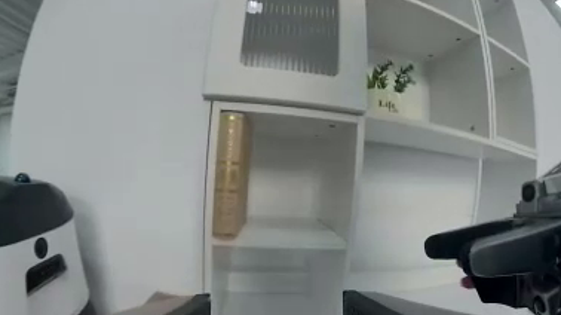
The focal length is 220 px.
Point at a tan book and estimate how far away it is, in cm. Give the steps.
Location: (232, 174)
Edge pixels: (227, 239), (236, 111)
Span in the image = sqrt((236 - 227)^2 + (239 - 111)^2) = 128 px
Actual span: about 22.6 cm
Depth = focal length * actual span / span in the image = 220 * 22.6 / 128 = 38.8 cm
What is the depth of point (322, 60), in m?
0.381
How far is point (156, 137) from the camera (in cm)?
67.9
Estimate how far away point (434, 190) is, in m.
0.717
